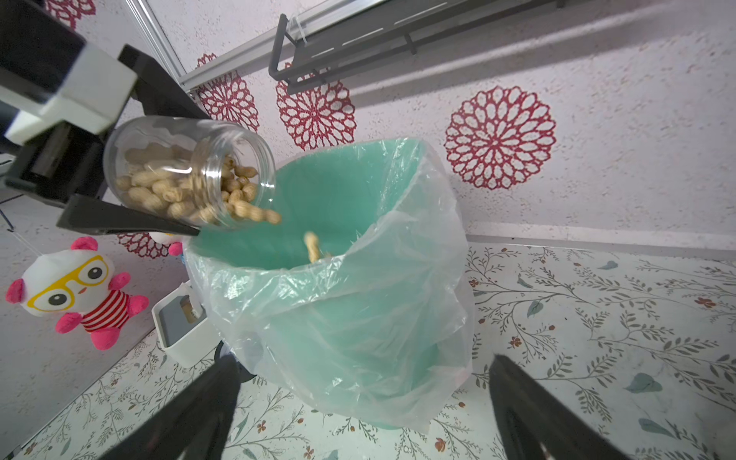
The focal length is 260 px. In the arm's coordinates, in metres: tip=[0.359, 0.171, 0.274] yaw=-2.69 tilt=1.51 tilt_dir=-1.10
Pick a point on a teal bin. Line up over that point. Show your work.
Teal bin: pixel (359, 160)
Spot straight below the gripper: below the picture
Error right in the picture ≈ -0.011 m
Error up in the picture ≈ 0.269 m
Picture right, in the arm's axes = (cos(yaw), sin(yaw)) = (cos(-2.69), sin(-2.69)) = (-0.900, -0.436)
Picture up, in the arm's axes = (-sin(yaw), cos(yaw)) = (0.436, -0.900)
Move = error right × picture right + error up × picture up = -0.011 × (-0.900, -0.436) + 0.269 × (0.436, -0.900) = (0.127, -0.237) m
Goal = tip + move = (0.359, 0.171) + (0.127, -0.237) = (0.486, -0.066) m
Distance to move = √(0.127² + (-0.237)²) = 0.269 m
Already lined up (within 0.02 m)? 0.269 ≥ 0.02, so no
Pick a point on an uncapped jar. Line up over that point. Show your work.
Uncapped jar: pixel (179, 175)
Spot straight below the gripper: below the picture
Error right in the picture ≈ -0.118 m
Error up in the picture ≈ 0.117 m
Picture right, in the arm's axes = (cos(yaw), sin(yaw)) = (cos(-2.69), sin(-2.69)) = (-0.900, -0.436)
Picture up, in the arm's axes = (-sin(yaw), cos(yaw)) = (0.436, -0.900)
Move = error right × picture right + error up × picture up = -0.118 × (-0.900, -0.436) + 0.117 × (0.436, -0.900) = (0.157, -0.054) m
Goal = tip + move = (0.359, 0.171) + (0.157, -0.054) = (0.516, 0.117) m
Distance to move = √(0.157² + (-0.054)²) = 0.166 m
Already lined up (within 0.02 m)? 0.166 ≥ 0.02, so no
